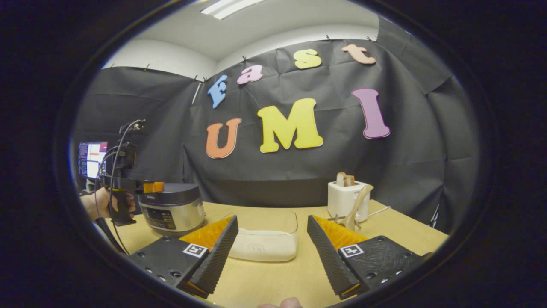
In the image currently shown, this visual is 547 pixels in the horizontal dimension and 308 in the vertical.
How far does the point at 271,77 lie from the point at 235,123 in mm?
454

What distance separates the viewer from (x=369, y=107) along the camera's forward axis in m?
0.518

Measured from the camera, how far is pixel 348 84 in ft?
1.901

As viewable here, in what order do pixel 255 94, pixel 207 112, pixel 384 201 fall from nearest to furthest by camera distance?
pixel 384 201 < pixel 255 94 < pixel 207 112

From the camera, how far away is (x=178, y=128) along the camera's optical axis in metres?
0.985

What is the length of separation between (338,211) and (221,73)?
1.584 m

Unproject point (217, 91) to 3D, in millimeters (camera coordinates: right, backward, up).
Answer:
(-490, -1036, 768)

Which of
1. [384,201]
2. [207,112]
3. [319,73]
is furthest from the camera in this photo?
[207,112]

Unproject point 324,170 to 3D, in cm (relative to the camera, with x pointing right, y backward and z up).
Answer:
(25.2, -63.6, -2.3)

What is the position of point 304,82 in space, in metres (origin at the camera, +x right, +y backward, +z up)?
(0.201, -0.707, 0.581)

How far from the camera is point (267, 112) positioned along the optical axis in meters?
0.783

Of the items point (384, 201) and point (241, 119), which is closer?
point (384, 201)

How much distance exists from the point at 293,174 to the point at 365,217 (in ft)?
1.358

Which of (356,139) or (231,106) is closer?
(356,139)

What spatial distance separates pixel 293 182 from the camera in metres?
0.693

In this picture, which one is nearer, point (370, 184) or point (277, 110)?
point (370, 184)

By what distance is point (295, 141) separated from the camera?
698mm

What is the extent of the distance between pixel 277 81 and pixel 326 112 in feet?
1.436

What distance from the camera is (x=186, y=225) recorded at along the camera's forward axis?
0.320 m

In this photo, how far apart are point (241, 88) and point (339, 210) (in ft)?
3.554

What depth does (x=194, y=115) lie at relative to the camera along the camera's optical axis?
3.529 feet

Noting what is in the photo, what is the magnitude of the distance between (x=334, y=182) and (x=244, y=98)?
2.781 feet

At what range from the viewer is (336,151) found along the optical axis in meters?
0.607
